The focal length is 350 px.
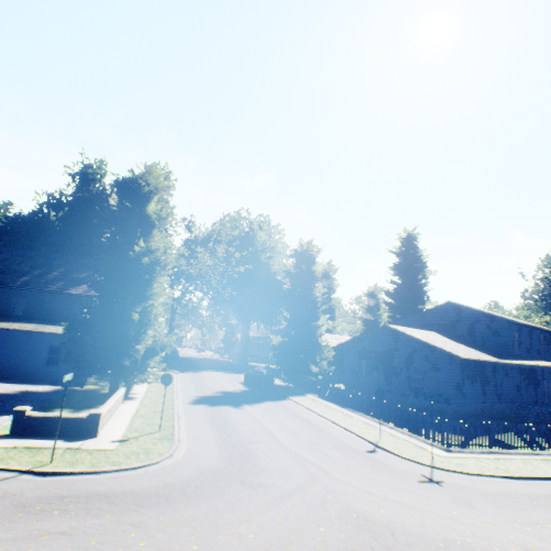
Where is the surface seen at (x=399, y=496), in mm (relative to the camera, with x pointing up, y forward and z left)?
(-6475, 10545, -3619)

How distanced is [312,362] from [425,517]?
92.7 feet

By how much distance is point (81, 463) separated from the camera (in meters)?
10.2

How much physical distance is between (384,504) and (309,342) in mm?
26185

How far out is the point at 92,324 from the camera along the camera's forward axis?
22245 mm

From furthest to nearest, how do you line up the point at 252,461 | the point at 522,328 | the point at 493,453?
the point at 522,328, the point at 493,453, the point at 252,461

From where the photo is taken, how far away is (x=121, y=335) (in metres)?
22.1

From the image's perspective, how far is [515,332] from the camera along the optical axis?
33.4 meters

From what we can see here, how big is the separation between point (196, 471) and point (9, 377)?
21.9m

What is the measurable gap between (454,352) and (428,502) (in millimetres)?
17867

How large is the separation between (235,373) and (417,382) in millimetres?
21932

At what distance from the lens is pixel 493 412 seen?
96.6 ft

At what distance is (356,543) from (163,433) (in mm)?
9079

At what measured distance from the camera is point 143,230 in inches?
938

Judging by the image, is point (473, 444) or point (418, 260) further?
point (418, 260)

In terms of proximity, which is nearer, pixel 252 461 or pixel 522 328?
pixel 252 461

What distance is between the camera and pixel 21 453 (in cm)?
1051

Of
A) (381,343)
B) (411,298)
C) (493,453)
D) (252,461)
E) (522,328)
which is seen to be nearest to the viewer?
(252,461)

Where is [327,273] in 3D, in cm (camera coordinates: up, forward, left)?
(39, 6637, -959)

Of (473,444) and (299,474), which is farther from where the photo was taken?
(473,444)

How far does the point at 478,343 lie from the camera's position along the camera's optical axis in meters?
34.4

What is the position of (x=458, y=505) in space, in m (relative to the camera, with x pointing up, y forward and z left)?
(-6.57, 10.36, -5.20)

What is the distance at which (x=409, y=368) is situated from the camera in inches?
1131
